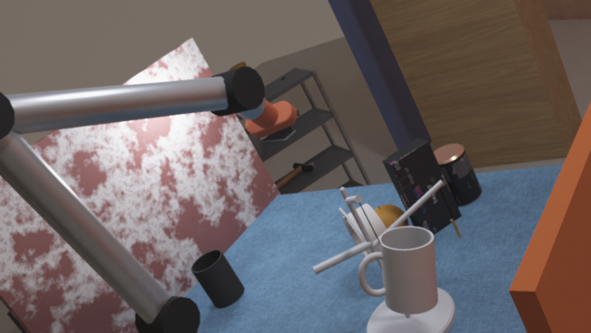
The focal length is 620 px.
- Camera-to-mug at (405,270) range?
a. 1.4 feet
b. 2.8 feet
c. 0.7 feet
- b
- Is the can at (458,174) more distant from the camera than 2.7 feet?
a. No
b. Yes
- b
- Roughly how much farther back than the box at (416,180) is the spot at (477,85)?
a. 4.9 feet
b. 9.6 feet
- a
- distance from camera to the spot at (248,197)?
a. 5.5 feet
b. 0.8 feet
c. 2.8 feet
d. 1.5 feet
- a
- Tell me the distance between the spot at (248,197) and the box at (416,180).
a. 3.4 feet
b. 2.0 feet
- b
